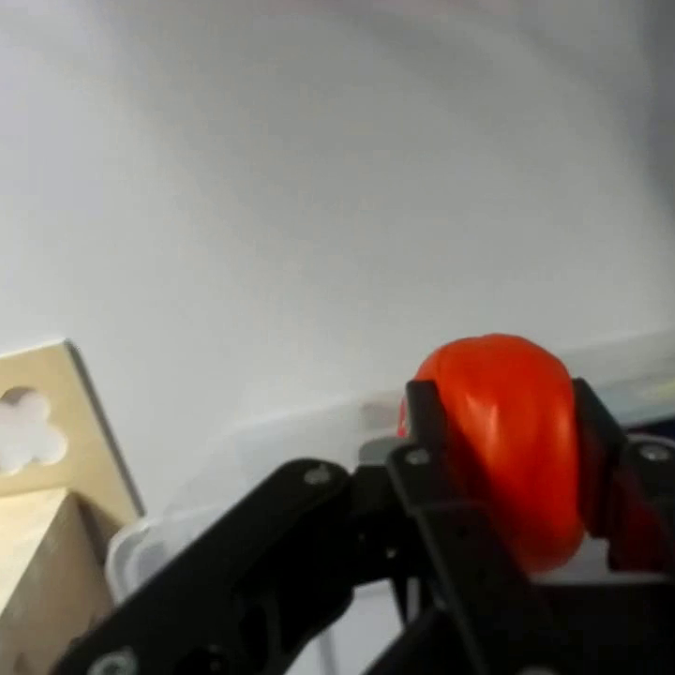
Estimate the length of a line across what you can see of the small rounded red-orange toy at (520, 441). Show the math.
True span ≈ 5.3 cm
Opposite edges: (475, 337), (570, 557)
Apparent span = √((570 - 475)² + (557 - 337)²) = 240 px
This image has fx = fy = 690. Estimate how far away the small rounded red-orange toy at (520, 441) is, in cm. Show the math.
Depth = focal length · true span / apparent span = 690 · 5.3 / 240 = 15.2 cm
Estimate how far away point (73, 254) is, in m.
0.283
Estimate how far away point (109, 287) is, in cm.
29.0
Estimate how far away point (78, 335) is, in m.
0.294
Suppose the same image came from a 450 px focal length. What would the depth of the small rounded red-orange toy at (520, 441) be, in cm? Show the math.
Depth = focal length · true span / apparent span = 450 · 5.3 / 240 = 9.9 cm
